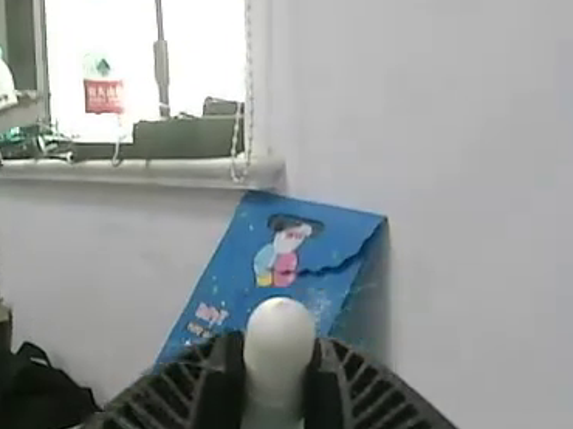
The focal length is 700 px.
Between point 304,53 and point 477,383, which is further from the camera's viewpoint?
point 304,53

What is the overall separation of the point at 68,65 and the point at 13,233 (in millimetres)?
324

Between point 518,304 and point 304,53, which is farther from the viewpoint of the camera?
point 304,53

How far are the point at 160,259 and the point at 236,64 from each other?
26.5 centimetres

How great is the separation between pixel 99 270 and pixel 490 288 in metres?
0.630

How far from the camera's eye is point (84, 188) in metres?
1.029

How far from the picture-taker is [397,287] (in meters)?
0.622

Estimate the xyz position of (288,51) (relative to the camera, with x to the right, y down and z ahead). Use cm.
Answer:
(0.3, -16.5, 70.8)

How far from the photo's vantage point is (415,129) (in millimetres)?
598

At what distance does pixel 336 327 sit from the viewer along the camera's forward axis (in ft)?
1.979

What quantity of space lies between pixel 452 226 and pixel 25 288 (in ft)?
2.787

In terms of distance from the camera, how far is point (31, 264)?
3.842ft

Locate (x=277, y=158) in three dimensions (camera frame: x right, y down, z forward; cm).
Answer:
(-0.9, -5.8, 72.5)

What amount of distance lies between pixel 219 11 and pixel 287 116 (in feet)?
0.900

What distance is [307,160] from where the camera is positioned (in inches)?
27.31

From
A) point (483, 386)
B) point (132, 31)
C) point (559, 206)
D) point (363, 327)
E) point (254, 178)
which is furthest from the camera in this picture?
point (132, 31)

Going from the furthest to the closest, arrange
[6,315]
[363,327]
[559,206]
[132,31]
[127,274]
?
[6,315] > [132,31] > [127,274] > [363,327] > [559,206]

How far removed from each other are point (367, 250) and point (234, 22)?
39.8cm

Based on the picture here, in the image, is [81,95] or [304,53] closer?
[304,53]

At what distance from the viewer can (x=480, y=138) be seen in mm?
552

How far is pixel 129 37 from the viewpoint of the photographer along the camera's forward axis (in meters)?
1.071

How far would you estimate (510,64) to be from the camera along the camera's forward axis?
0.531m

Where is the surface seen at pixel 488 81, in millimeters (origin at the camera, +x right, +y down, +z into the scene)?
(160, -105, 545)
